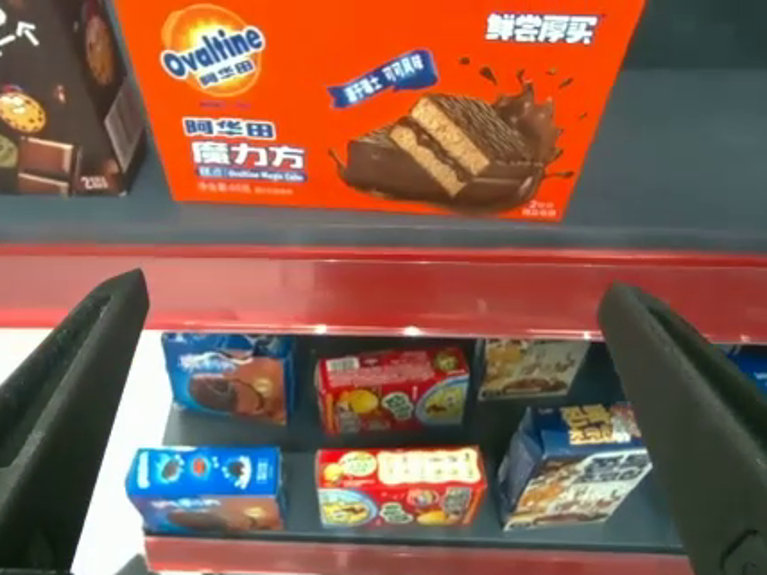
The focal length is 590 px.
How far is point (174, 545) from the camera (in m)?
0.523
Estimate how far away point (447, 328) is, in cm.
23.8
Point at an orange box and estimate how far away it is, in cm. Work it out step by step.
Position in the image: (370, 108)
Edge pixels: (147, 111), (603, 111)
Span in the image = 603 - 147 = 456 px
Physical span ≈ 15.7 cm
Distance from the camera = focal length * physical span / span in the image = 590 * 15.7 / 456 = 20.3 cm
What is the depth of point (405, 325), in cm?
23.9
